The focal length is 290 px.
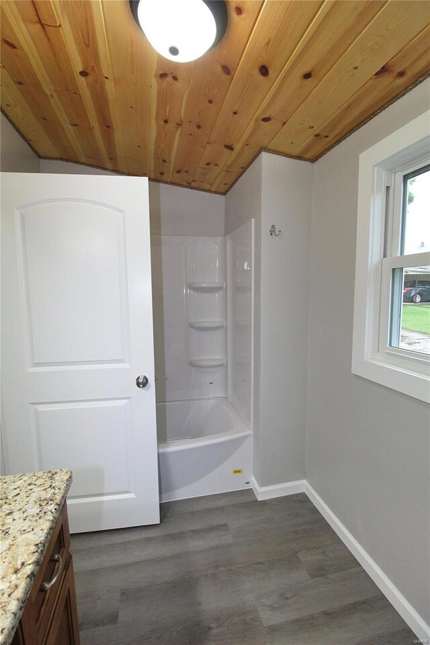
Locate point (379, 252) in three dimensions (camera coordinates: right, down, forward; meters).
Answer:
(0.82, -0.35, 1.43)

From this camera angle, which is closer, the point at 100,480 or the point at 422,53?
the point at 422,53

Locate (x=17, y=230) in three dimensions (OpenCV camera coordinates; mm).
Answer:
(-1028, -478, 1508)

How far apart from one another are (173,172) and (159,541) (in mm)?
2576

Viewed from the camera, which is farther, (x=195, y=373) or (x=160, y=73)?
(x=195, y=373)

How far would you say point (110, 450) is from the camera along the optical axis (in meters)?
1.71

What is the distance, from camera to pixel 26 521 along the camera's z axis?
70cm

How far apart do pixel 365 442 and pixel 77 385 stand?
5.18ft

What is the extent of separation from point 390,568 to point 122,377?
5.29 feet

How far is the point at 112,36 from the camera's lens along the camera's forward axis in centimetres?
108

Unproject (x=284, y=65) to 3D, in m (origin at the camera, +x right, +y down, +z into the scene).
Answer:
(0.27, -1.01, 1.14)

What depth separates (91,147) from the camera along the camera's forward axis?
6.56ft

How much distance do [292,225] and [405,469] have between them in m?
1.45

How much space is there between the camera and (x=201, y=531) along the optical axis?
1745 mm

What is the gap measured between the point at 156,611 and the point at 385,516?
3.73ft

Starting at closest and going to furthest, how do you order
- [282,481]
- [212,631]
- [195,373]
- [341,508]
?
[212,631], [341,508], [282,481], [195,373]

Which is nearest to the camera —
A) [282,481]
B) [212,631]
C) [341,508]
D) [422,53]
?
[422,53]

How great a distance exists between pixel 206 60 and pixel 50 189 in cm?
97

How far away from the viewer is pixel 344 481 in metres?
1.66

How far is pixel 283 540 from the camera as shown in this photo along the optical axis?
1.67m

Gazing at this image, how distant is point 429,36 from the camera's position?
96cm

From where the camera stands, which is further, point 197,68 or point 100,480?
point 100,480

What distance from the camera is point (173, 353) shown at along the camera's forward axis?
2.74 m
